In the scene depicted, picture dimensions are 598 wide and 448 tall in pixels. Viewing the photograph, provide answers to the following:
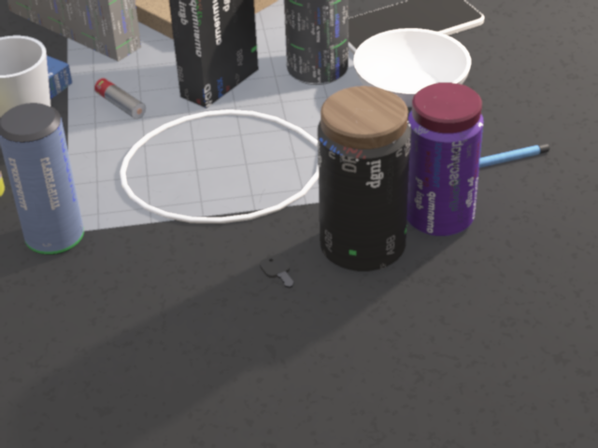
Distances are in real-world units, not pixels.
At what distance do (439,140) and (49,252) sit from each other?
35.6 centimetres

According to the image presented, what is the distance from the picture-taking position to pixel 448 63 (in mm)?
1213

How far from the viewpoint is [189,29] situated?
113.7cm

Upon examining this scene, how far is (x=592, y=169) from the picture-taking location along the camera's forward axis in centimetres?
110.0

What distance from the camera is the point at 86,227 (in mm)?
1059

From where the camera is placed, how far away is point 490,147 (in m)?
1.130

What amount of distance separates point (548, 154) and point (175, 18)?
0.388m

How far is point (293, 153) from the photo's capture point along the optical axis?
3.713 feet

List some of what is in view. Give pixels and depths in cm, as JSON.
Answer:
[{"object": "battery", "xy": [120, 98], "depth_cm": 118.2}]

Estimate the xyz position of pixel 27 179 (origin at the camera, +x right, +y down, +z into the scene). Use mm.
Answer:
(-228, -37, 970)

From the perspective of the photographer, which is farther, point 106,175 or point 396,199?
point 106,175

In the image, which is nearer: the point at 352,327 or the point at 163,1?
the point at 352,327

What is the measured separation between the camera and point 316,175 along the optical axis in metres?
1.098

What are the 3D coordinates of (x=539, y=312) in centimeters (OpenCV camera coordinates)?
(20.0, 7.3, 96.1)

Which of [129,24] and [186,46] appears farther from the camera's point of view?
[129,24]

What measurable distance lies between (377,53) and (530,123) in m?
0.180

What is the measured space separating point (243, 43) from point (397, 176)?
1.081 ft

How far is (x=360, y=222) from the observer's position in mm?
959
